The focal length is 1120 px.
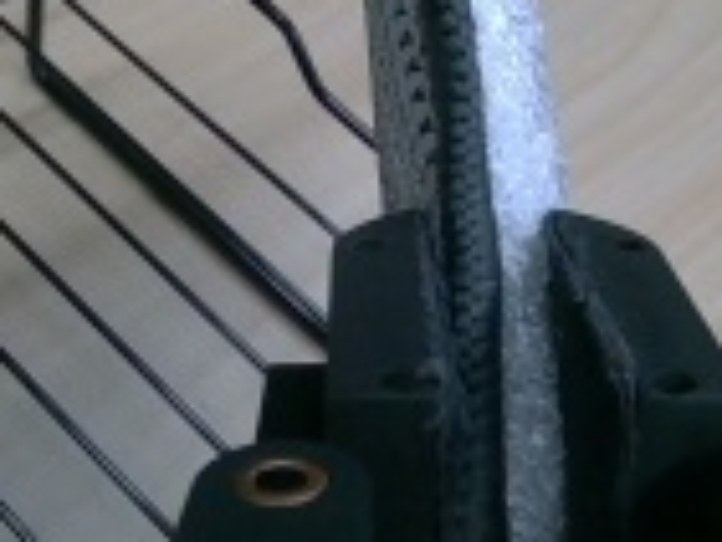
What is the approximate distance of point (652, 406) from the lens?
0.077 meters

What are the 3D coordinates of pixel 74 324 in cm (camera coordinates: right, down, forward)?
(-6.3, 1.2, 24.7)

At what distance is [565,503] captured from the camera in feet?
0.296

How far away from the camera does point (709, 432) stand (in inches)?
3.05

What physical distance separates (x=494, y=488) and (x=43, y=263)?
0.183 m

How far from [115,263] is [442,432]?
188mm

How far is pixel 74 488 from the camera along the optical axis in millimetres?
225

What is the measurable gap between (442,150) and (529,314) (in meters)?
0.022

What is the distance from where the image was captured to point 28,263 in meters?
0.253

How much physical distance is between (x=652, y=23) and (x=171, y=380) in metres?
0.214

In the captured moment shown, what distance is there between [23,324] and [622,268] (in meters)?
0.177

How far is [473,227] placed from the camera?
0.343 ft

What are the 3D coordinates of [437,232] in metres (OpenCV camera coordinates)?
(0.007, -0.004, 0.107)

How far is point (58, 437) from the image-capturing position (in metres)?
0.230

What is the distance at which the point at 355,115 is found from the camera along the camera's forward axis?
1.005 ft

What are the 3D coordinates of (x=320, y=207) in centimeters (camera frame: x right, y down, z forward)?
(-1.0, -1.6, 28.4)

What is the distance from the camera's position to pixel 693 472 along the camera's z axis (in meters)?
0.078

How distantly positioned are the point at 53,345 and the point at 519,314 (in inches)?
6.49
